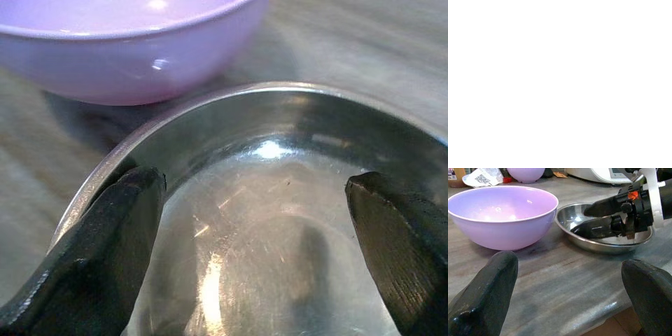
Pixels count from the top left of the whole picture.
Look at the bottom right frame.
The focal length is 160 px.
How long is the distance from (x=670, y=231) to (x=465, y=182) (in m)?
0.522

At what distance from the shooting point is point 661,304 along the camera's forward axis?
6.6cm

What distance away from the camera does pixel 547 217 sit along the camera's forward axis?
0.612 ft

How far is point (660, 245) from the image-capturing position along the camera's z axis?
0.870 feet

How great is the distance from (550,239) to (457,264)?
0.132 meters

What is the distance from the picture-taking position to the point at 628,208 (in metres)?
0.197

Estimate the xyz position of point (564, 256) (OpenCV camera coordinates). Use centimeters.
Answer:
(0.6, 0.7, 22.4)

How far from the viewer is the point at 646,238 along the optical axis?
23.3 cm

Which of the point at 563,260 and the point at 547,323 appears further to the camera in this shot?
the point at 563,260

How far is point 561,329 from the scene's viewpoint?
5.55 inches

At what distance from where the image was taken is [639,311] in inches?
3.22

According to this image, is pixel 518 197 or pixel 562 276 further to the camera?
pixel 518 197

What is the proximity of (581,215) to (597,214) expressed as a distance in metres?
0.039

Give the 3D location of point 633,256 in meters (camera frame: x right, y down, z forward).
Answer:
(0.106, 0.007, 0.233)

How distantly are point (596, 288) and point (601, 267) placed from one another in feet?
0.121

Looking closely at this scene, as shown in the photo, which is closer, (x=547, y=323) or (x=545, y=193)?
(x=547, y=323)

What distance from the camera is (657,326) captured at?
69 millimetres
